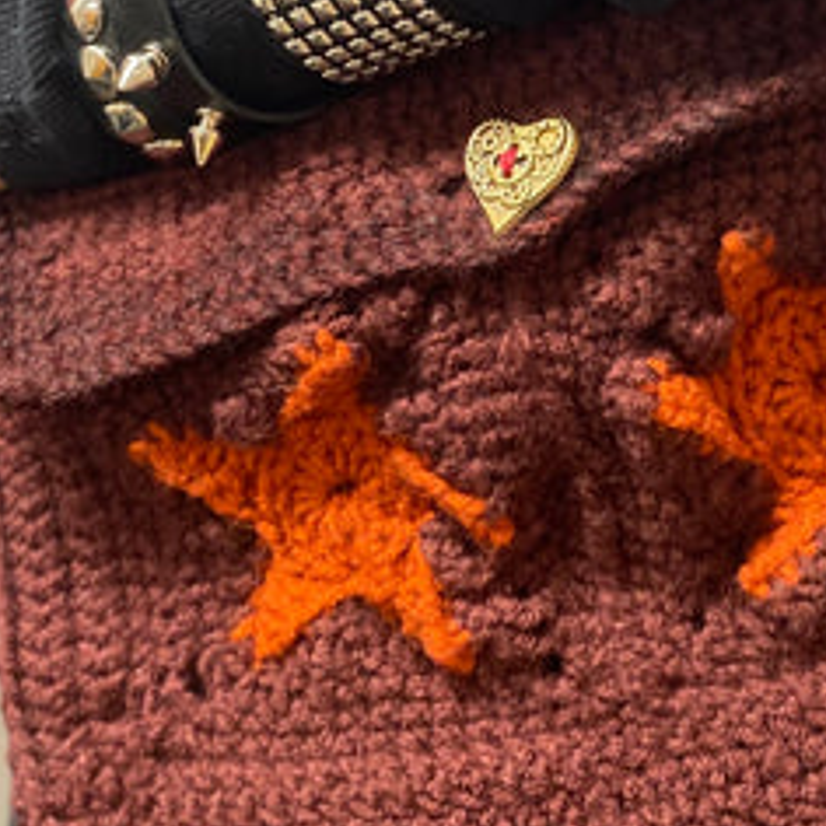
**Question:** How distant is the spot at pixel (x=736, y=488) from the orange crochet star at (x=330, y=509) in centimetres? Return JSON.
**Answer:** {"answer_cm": 11.2}

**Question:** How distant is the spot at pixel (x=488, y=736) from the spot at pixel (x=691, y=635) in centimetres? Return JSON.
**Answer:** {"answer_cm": 6.1}

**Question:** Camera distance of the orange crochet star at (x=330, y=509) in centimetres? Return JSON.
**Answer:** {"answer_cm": 70.3}

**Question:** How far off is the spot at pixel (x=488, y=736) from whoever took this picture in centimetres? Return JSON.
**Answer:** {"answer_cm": 68.8}

